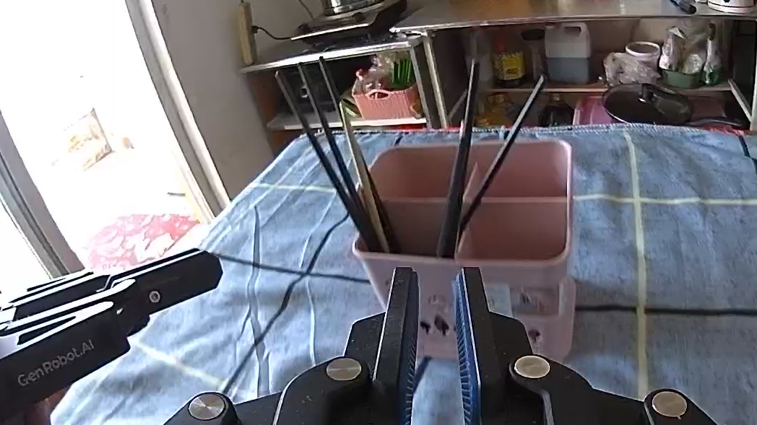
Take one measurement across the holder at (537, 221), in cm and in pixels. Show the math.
Actual span ≈ 14.9 cm
Edge pixels: (355, 254), (571, 249)
Span in pixels = √((571 − 355)² + (254 − 249)²) = 216 px
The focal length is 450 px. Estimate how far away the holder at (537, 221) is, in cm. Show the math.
Distance from the camera = focal length × actual span ÷ span in pixels = 450 × 14.9 ÷ 216 = 31.0 cm
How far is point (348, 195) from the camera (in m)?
0.305
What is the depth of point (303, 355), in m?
0.354
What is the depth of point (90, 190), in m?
2.741
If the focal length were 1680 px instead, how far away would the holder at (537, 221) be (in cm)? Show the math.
Distance from the camera = focal length × actual span ÷ span in pixels = 1680 × 14.9 ÷ 216 = 115.9 cm
